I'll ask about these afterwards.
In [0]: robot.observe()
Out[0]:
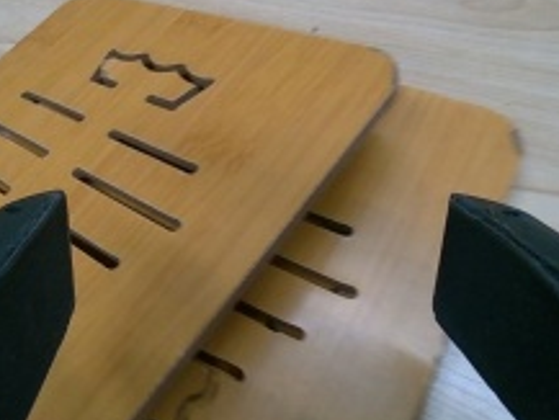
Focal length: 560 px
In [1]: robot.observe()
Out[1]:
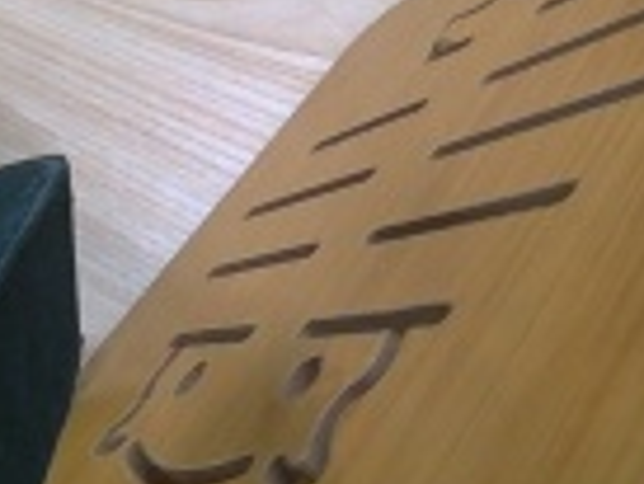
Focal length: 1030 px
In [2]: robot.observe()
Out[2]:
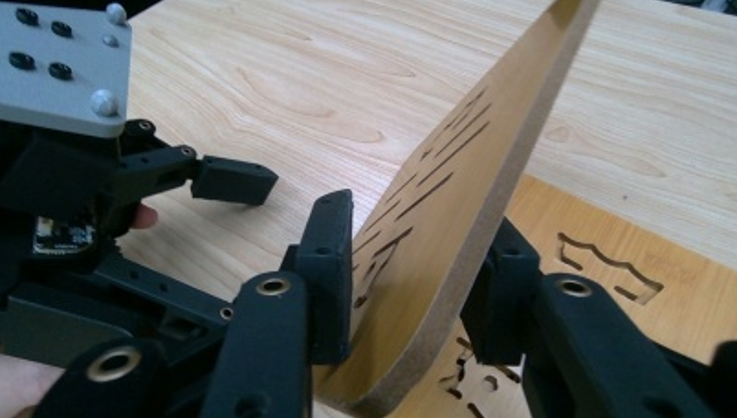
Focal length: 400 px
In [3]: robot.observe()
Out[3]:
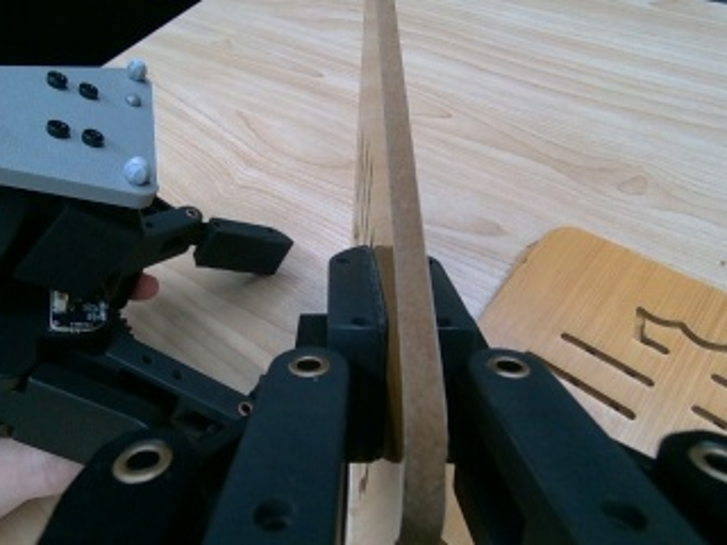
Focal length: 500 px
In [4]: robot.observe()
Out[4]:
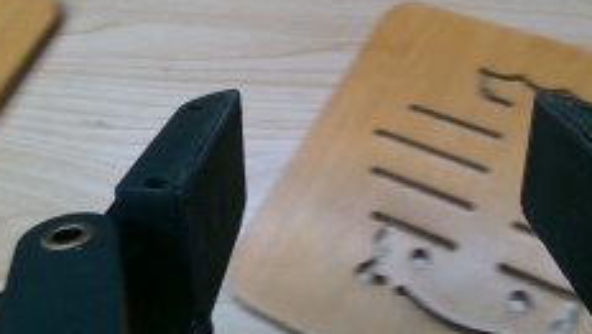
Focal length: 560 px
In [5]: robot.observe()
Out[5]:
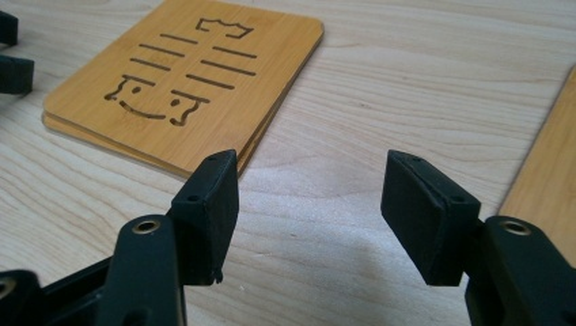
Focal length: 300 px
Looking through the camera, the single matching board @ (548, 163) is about 0.14 m away.
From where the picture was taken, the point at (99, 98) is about 0.18 m away.
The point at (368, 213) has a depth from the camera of 0.13 m.
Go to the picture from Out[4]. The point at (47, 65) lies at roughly 0.25 m from the camera.
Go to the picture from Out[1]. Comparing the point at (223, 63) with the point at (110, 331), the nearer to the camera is the point at (110, 331).
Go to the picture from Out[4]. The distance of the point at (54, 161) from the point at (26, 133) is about 0.02 m.
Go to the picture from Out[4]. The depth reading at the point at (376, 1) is 0.24 m.
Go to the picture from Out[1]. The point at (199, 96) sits 0.22 m from the camera.
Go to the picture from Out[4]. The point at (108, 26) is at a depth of 0.25 m.
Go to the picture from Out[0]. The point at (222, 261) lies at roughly 0.13 m from the camera.
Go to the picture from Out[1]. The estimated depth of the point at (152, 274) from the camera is 0.20 m.
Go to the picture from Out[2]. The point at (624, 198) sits 0.21 m from the camera.
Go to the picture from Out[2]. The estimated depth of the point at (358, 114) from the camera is 0.26 m.
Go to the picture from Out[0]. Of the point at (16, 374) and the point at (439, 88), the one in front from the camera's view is the point at (16, 374).
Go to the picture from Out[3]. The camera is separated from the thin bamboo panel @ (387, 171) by 0.10 m.
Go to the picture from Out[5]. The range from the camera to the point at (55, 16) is 0.26 m.
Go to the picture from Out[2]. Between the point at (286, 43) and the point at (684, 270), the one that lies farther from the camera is the point at (286, 43).
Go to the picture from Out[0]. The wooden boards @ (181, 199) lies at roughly 0.14 m from the camera.
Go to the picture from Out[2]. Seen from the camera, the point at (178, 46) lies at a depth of 0.33 m.
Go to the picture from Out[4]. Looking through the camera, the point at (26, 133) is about 0.23 m away.
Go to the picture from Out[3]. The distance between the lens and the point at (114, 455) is 0.06 m.
